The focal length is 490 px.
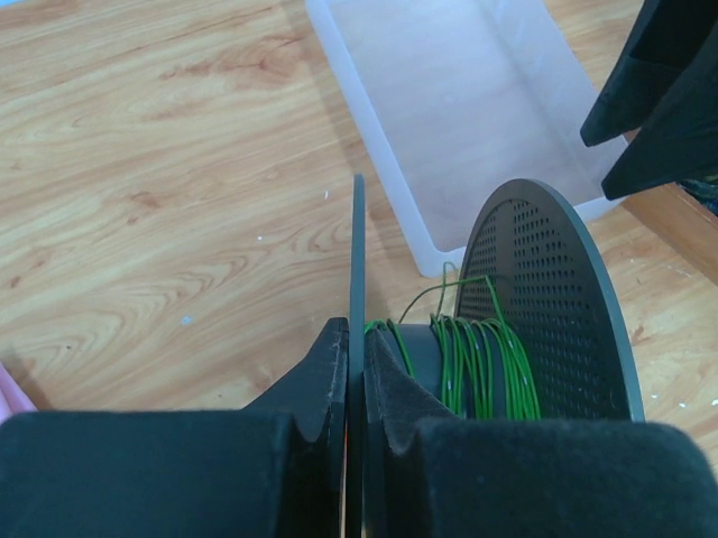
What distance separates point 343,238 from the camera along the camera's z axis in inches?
15.21

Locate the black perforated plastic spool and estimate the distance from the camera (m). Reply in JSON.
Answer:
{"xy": [548, 291], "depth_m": 0.154}

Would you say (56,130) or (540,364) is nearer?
(540,364)

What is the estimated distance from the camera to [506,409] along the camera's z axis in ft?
0.518

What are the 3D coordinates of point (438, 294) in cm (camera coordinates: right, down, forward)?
(6.1, 2.0, 37.5)

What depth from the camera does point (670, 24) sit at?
215mm

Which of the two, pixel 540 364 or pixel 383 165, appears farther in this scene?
pixel 383 165

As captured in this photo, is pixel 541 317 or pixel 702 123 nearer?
pixel 541 317

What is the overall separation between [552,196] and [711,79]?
86mm

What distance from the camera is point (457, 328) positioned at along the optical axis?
17.9 centimetres

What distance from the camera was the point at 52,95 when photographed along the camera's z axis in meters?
0.416

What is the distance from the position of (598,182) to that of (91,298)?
1.360 ft

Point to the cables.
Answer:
(478, 361)

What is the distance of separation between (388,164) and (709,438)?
12.24 inches

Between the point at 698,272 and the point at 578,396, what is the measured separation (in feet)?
1.108

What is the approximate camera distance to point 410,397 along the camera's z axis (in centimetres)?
8.8

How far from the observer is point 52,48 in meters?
0.431

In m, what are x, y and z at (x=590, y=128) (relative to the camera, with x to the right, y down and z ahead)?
(0.123, -0.075, 0.257)

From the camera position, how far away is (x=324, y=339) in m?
0.125
